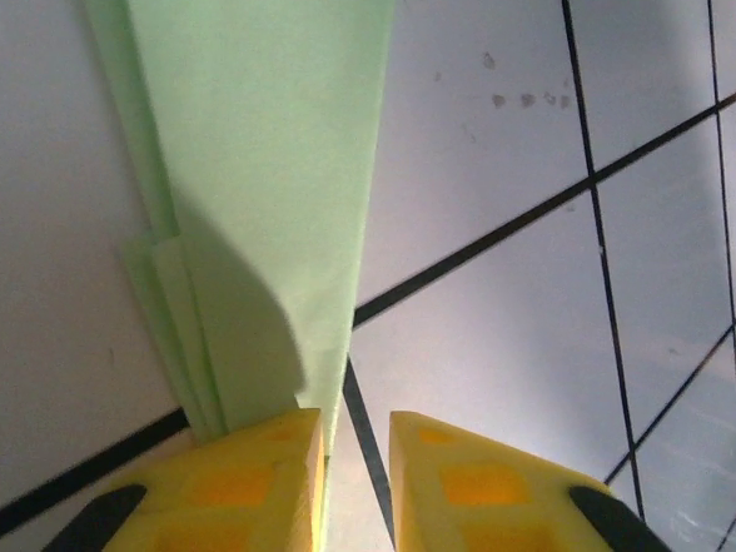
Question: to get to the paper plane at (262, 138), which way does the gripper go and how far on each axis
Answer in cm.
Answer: Left 1.6 cm, then up 5.2 cm, then forward 1.7 cm

